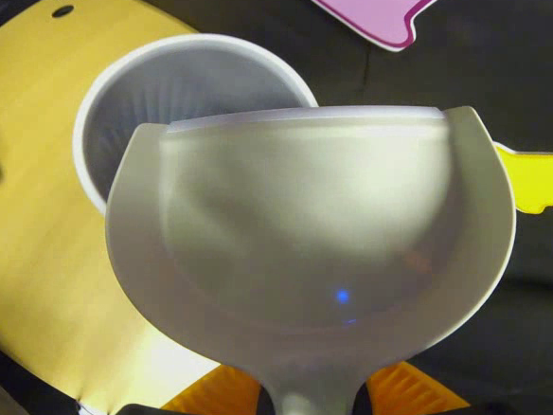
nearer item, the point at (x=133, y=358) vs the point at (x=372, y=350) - the point at (x=372, y=350)
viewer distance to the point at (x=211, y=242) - 17.4 centimetres
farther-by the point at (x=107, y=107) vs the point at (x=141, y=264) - 8.7 centimetres
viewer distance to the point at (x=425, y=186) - 15.9 centimetres
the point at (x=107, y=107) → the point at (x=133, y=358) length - 40.4 centimetres
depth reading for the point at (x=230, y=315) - 15.1 centimetres
